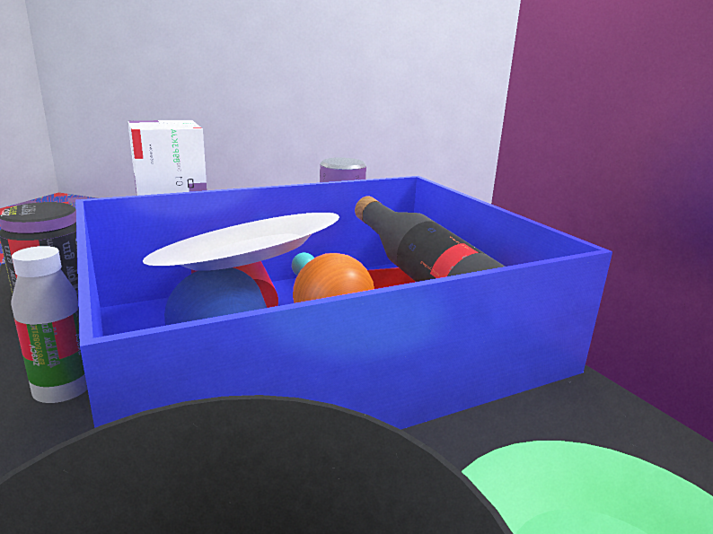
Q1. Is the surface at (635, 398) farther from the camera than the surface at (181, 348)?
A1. Yes.

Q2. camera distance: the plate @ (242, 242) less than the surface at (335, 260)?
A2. No.

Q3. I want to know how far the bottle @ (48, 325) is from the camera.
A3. ~38.9 cm.

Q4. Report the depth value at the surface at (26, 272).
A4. ~37.8 cm.

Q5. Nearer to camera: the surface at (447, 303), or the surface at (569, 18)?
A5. The surface at (447, 303).

